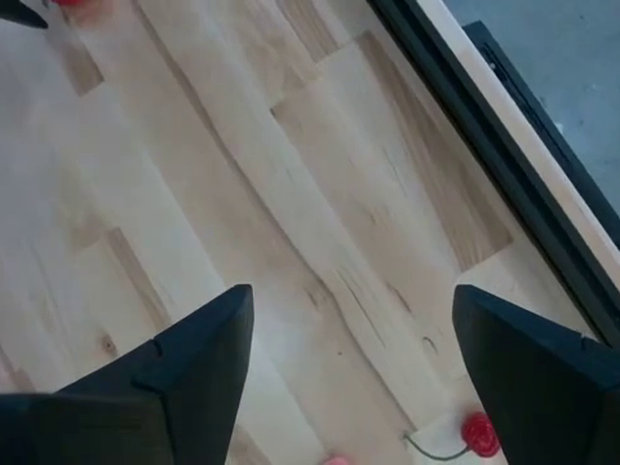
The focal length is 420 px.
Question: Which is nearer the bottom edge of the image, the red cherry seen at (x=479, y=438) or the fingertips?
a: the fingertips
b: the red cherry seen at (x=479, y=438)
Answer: b

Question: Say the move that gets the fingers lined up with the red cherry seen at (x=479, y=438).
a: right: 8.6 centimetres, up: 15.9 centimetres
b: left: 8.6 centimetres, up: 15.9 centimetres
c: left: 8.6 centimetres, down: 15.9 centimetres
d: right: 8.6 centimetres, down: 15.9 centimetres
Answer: d

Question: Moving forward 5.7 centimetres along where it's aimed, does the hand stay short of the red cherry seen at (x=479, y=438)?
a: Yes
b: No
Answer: a

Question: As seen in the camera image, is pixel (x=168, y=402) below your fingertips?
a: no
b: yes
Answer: b

